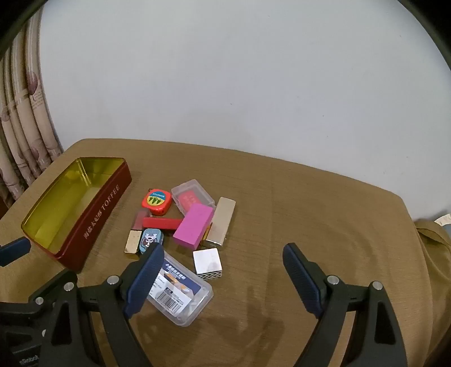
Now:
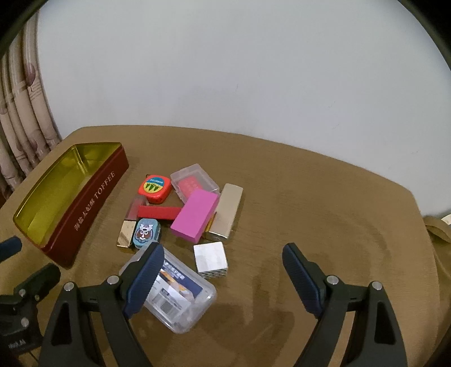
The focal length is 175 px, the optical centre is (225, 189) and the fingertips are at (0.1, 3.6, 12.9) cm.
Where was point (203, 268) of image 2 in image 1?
[201, 271]
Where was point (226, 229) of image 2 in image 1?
[221, 237]
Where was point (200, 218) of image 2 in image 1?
[198, 227]
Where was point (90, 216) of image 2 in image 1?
[98, 226]
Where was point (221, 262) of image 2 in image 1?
[216, 266]
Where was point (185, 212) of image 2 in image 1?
[184, 223]
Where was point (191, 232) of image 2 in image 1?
[191, 240]
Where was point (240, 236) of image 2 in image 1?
[233, 243]
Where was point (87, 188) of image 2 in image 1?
[95, 200]
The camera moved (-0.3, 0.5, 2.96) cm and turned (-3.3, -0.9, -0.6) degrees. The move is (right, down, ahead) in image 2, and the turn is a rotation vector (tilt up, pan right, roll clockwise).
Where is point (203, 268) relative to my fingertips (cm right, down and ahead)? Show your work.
Match in image 1: (201, 271)
Lens distortion: small
With the camera's turn undone = (201, 271) rotated by (3.3, 0.9, 0.6) degrees = (204, 259)
Parallax in y = 259 - 268 = -9 px, too small to triangulate
Estimated depth: about 16.5 cm
Right of the camera: about -2.2 cm
Down from the camera: about 8.1 cm
From the fingertips = (right, down, depth) - fingertips = (-2.2, 8.1, 16.5) - (0.1, 3.6, 12.9) = (-2.3, 4.5, 3.6) cm
Between the fingers? no
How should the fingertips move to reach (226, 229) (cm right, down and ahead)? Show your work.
Match in image 1: (221, 237)
Lens distortion: small
With the camera's turn undone = (221, 237) rotated by (3.3, 0.9, 0.6) degrees = (223, 226)
Parallax in x = 223 - 226 = -3 px, too small to triangulate
Estimated depth: about 21.0 cm
Right of the camera = (x - centre x) * depth / focal length = (226 - 225) * 21.0 / 175 = 0.1 cm
Down from the camera = (y - centre y) * depth / focal length = (229 - 189) * 21.0 / 175 = 4.8 cm
From the fingertips = (right, down, depth) - fingertips = (0.1, 4.8, 21.0) - (0.1, 3.6, 12.9) = (0.0, 1.2, 8.1) cm
Between the fingers? no
